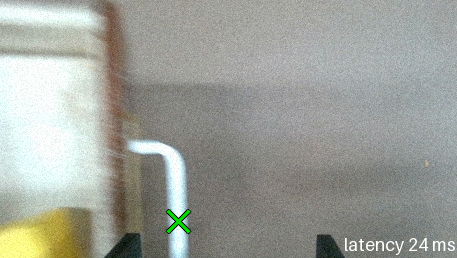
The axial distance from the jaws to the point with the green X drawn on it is 0.179 meters.
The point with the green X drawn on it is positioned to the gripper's left.
